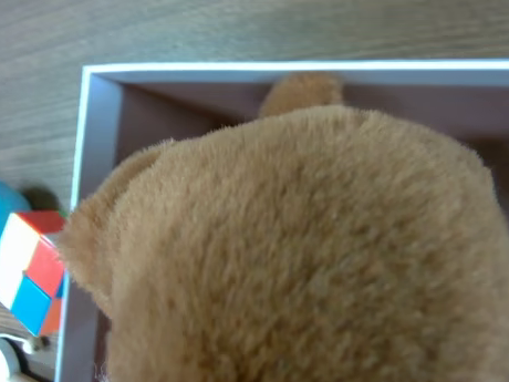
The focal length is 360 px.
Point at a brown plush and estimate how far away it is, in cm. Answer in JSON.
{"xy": [287, 248], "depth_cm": 5.3}
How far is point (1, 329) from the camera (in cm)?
26.6
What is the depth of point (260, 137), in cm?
6.3
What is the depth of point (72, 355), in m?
0.122
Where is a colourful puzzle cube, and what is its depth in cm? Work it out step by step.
Pixel: (27, 272)
Opposite edges: (24, 213), (24, 326)
Span in pixels = 326 - 213 = 113 px
True span ≈ 5.9 cm
Distance from the camera = focal length · true span / span in pixels = 360 · 5.9 / 113 = 18.8 cm
